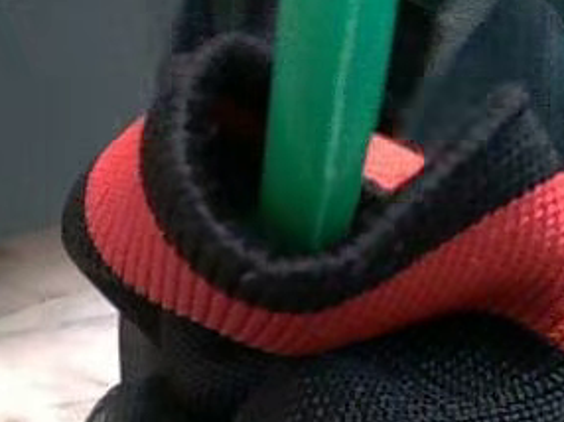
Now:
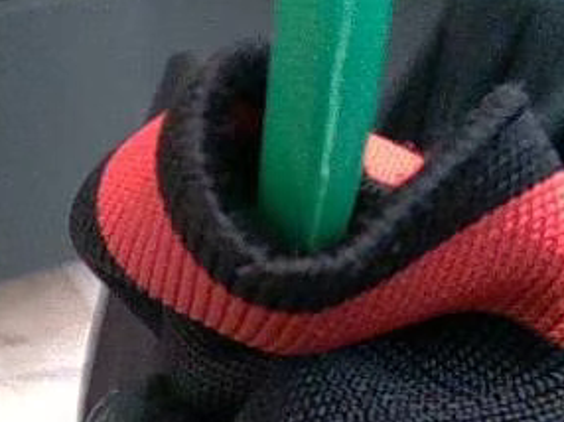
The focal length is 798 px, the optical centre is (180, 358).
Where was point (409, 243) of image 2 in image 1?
on the gripper
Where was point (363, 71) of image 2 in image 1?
on the gripper
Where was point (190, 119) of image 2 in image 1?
on the gripper
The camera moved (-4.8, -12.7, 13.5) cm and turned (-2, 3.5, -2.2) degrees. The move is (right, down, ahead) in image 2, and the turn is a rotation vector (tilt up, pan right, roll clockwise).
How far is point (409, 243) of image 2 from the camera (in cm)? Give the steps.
Match in image 1: it moves with the camera, so can't triangulate
Depth ≈ 5.6 cm
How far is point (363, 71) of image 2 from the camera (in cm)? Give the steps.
Match in image 1: it moves with the camera, so can't triangulate
Depth ≈ 5.5 cm
